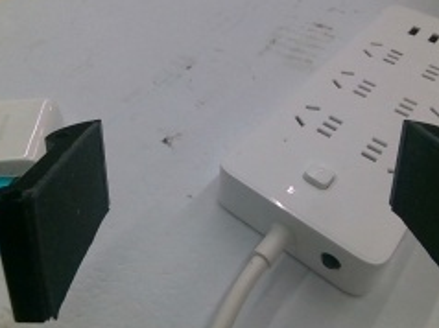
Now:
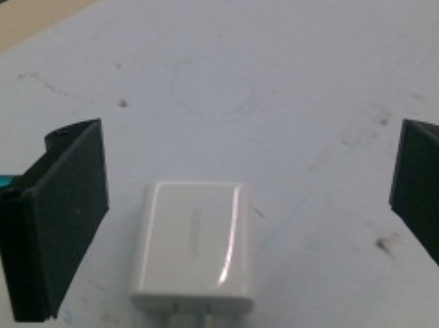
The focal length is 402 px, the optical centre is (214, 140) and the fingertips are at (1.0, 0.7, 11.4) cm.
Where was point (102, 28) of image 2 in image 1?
out of view
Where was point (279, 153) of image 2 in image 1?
[101, 93]
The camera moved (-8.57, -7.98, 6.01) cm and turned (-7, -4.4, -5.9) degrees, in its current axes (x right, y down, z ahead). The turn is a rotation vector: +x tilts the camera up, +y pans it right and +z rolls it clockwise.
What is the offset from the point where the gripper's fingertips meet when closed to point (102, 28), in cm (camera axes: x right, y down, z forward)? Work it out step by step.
Same point in image 1: out of view, so can't triangulate
Depth ≈ 27.3 cm
Right of the camera = (x - centre x) * depth / focal length = (102 - 214) * 27.3 / 402 = -7.6 cm
Down from the camera = (y - centre y) * depth / focal length = (28 - 140) * 27.3 / 402 = -7.6 cm
From the fingertips = (right, down, depth) - fingertips = (-7.6, -7.6, 27.3) - (1.0, 0.7, 11.4) = (-8.6, -8.3, 15.9) cm
Between the fingers? no
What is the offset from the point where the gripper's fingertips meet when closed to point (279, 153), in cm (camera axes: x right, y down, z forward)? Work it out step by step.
Same point in image 1: (101, 93)
Lens distortion: small
Without the rotation = (101, 93) rotated by (7, 4.4, 5.9) degrees = (139, 34)
Parallax in x = 139 - 279 = -140 px
Pixels from centre = 139 - 214 = -75 px
Depth = (focal length * move right - pixels from centre * move ahead) / parallax = (402 * (-8.57) - (-75) * 6.01) / (-140) = (-3445.14 - (-450.75)) / (-140) = -2994.39 / (-140) = 21.4 cm
Right of the camera = (x - centre x) * depth / focal length = (279 - 214) * 21.4 / 402 = 3.5 cm
Down from the camera = (y - centre y) * depth / focal length = (153 - 140) * 21.4 / 402 = 0.7 cm
From the fingertips = (right, down, depth) - fingertips = (3.5, 0.7, 21.4) - (1.0, 0.7, 11.4) = (2.5, 0.0, 10.0) cm
Between the fingers? no
